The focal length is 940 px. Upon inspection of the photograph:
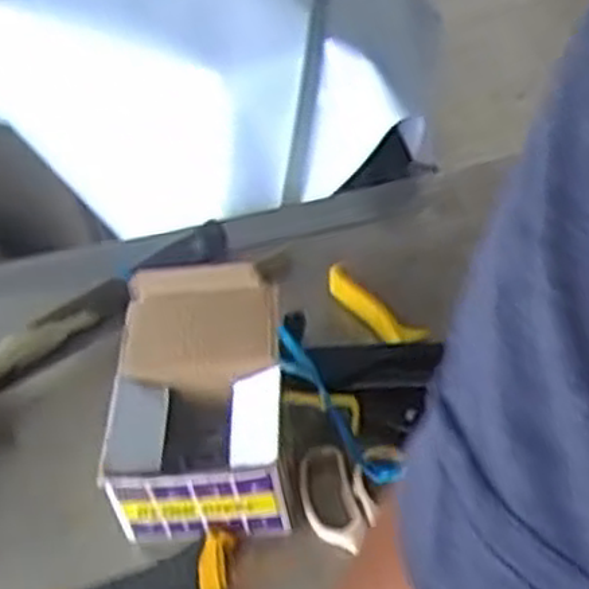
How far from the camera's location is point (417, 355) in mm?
673

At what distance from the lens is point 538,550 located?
0.163 meters

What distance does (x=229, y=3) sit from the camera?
3.578 ft

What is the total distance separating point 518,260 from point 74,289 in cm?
70.6

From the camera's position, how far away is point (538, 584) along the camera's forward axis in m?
0.163

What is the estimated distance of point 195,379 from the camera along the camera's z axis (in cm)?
63.5

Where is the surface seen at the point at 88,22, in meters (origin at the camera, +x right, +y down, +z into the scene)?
(-0.243, -0.321, 1.107)

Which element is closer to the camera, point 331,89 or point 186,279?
point 186,279

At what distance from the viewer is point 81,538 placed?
660mm

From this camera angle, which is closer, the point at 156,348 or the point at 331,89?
the point at 156,348

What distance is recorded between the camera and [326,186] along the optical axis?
1.039 metres

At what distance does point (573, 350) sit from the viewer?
0.158 meters

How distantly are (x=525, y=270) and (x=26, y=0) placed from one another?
3.615ft

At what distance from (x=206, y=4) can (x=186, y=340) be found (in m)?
0.580

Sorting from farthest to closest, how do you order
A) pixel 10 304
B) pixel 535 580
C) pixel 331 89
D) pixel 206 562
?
pixel 331 89 > pixel 10 304 > pixel 206 562 > pixel 535 580

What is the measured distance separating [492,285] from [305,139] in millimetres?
813

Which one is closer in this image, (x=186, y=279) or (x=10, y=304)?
(x=186, y=279)

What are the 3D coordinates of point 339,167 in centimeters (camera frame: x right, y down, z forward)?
(4.9, -13.9, 102.8)

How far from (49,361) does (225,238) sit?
0.600 feet

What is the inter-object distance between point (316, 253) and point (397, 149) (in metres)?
0.151

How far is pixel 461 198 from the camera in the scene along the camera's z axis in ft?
2.819

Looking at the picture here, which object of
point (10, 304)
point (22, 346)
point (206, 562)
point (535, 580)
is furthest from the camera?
point (10, 304)

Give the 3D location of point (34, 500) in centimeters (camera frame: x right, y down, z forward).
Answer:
(-18.5, 14.7, 67.7)
